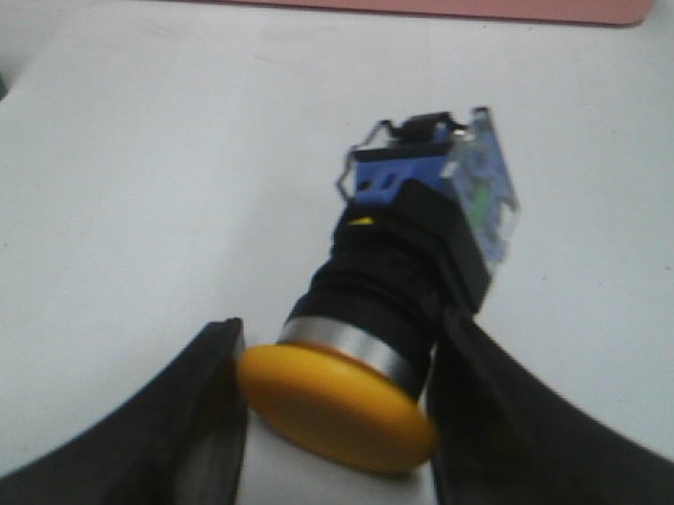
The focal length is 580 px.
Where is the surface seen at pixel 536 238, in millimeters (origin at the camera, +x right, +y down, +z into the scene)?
(56, -4, 163)

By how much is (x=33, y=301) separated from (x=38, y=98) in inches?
3.64

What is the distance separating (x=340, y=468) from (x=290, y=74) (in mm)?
146

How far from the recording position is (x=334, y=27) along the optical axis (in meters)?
0.24

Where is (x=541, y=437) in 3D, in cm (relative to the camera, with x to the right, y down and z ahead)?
(2.6, 2.3, 7.5)

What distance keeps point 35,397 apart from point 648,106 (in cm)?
20.5

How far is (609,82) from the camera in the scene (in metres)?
0.21

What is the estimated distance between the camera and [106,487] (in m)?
0.06

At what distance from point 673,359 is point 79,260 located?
0.500ft

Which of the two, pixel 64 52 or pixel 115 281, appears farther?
pixel 64 52

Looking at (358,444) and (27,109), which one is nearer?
(358,444)

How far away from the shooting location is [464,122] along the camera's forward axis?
0.646 ft

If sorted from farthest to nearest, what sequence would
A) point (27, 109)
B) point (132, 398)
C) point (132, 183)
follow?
1. point (27, 109)
2. point (132, 183)
3. point (132, 398)

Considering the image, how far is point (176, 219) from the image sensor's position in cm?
17.0

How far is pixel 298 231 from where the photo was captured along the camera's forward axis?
166mm

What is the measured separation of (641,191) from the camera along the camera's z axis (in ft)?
0.57

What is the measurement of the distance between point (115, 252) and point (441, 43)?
148 mm

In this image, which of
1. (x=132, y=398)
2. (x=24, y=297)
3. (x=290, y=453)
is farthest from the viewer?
(x=24, y=297)

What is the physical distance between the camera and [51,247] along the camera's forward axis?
16.4 cm

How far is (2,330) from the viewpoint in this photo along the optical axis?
0.15m

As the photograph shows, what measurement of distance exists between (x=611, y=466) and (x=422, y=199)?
0.204 ft

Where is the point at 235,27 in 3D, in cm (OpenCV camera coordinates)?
(-4.2, -9.3, 23.9)
